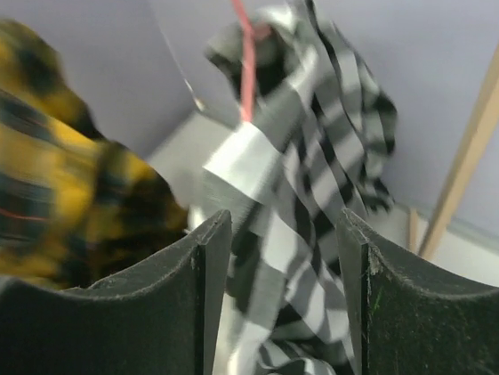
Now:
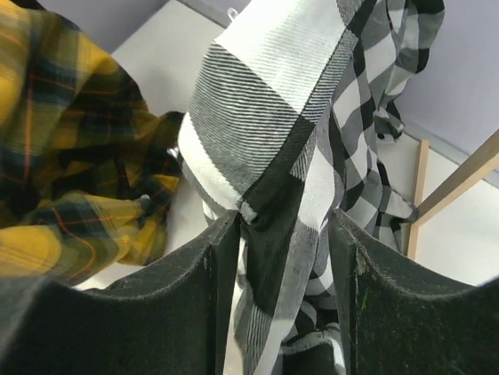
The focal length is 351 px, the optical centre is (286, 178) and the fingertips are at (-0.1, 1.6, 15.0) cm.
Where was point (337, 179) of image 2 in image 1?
[300, 239]
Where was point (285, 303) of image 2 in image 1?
[258, 314]
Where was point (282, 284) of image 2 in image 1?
[254, 301]
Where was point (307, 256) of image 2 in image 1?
[275, 288]
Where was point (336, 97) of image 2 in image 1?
[309, 183]
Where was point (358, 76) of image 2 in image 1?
[331, 165]
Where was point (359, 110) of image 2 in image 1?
[338, 190]
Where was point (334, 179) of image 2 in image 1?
[295, 239]
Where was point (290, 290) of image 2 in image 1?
[262, 307]
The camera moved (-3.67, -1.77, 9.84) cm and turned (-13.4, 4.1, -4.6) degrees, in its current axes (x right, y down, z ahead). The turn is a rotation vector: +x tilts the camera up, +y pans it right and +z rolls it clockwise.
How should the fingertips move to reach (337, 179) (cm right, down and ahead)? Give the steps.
In image 1: (300, 239)
Lens distortion: small
Corrected for the turn = (300, 239) rotated by (13.4, -4.1, 4.6) degrees = (273, 156)
Parallax in x = 273 - 337 = -64 px
Pixels from centre = 273 - 286 = -13 px
Depth = (focal length * move right - pixels from centre * move ahead) / parallax = (351 * (-3.67) - (-13) * 9.84) / (-64) = (-1288.17 - (-127.92)) / (-64) = -1160.25 / (-64) = 18.1 cm
Right of the camera = (x - centre x) * depth / focal length = (337 - 286) * 18.1 / 351 = 2.6 cm
Down from the camera = (y - centre y) * depth / focal length = (179 - 178) * 18.1 / 351 = 0.1 cm
From the fingertips = (right, down, depth) - fingertips = (2.6, 0.1, 18.1) - (-0.1, 1.6, 15.0) = (2.7, -1.5, 3.1) cm
If I closed now, would that point be between the fingertips? no
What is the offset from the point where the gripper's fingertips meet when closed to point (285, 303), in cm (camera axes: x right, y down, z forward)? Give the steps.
In image 1: (258, 314)
Lens distortion: small
Corrected for the turn = (258, 314) rotated by (13.4, -4.1, 4.6) degrees = (228, 223)
Parallax in y = 223 - 303 = -80 px
Pixels from centre = 223 - 178 = 45 px
Depth = (focal length * move down - pixels from centre * move ahead) / parallax = (351 * (-1.77) - 45 * 9.84) / (-80) = (-621.27 - 442.8) / (-80) = -1064.07 / (-80) = 13.3 cm
Right of the camera = (x - centre x) * depth / focal length = (285 - 286) * 13.3 / 351 = 0.0 cm
Down from the camera = (y - centre y) * depth / focal length = (303 - 178) * 13.3 / 351 = 4.7 cm
From the fingertips = (right, down, depth) - fingertips = (0.0, 4.7, 13.3) - (-0.1, 1.6, 15.0) = (0.1, 3.1, -1.7) cm
If I closed now, would that point be between the fingertips? maybe
